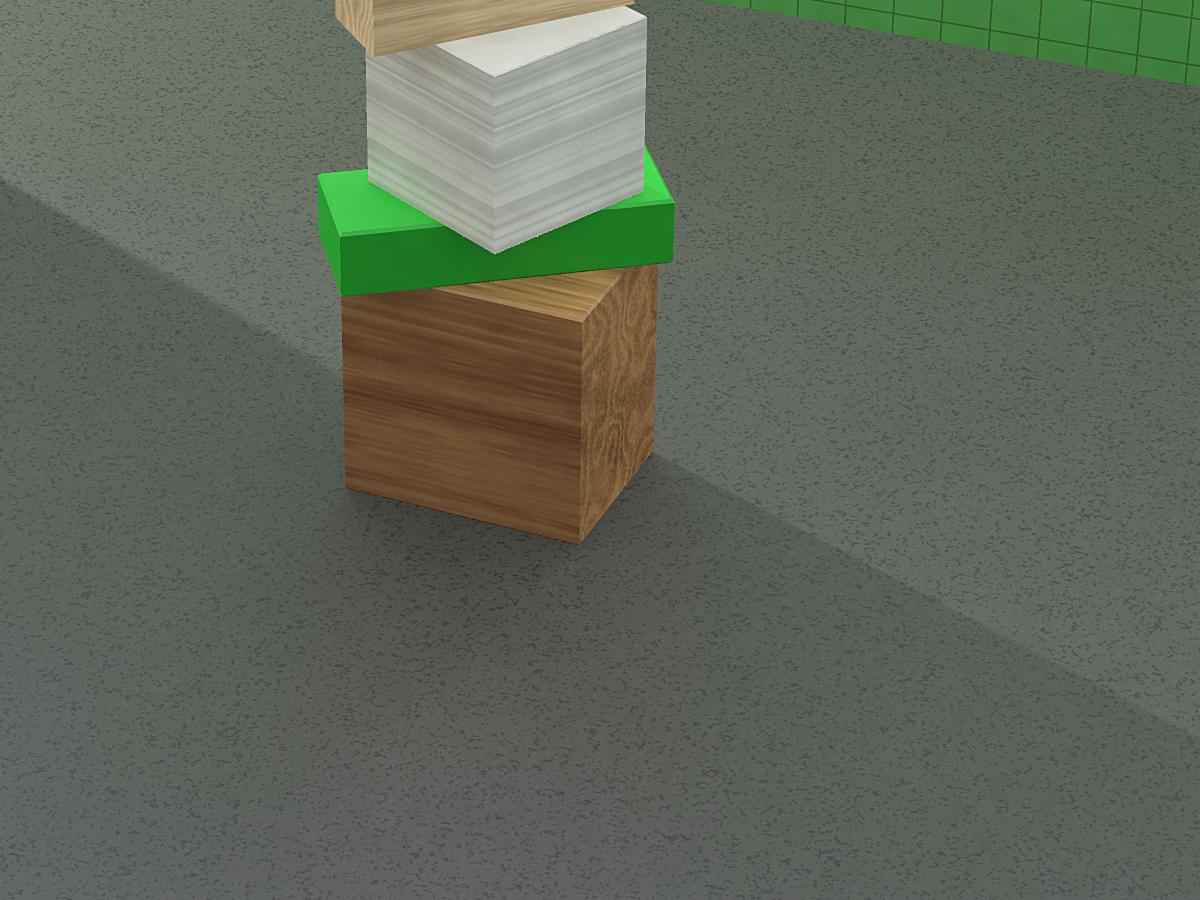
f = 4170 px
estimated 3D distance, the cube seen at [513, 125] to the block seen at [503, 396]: 0.1 m
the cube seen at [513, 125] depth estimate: 1.3 m
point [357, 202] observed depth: 1.3 m
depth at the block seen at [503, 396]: 1.3 m
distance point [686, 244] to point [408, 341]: 0.2 m
